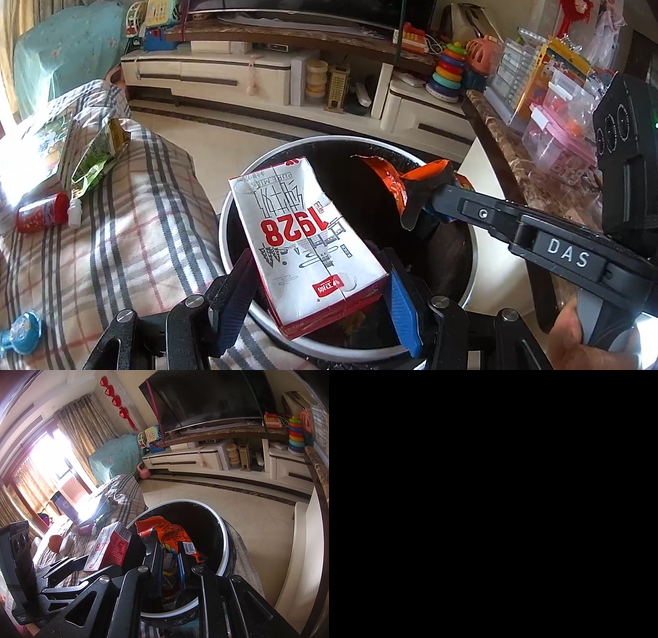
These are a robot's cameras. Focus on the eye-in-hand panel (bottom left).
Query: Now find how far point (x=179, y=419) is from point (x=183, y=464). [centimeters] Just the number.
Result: 49.0
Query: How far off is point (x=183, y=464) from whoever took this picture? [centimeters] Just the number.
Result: 120.7
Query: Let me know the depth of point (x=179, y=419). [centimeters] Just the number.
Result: 104.6
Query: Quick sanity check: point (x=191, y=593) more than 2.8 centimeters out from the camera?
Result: yes
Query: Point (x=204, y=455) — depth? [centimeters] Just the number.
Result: 94.7
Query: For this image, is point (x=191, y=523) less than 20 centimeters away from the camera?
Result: no
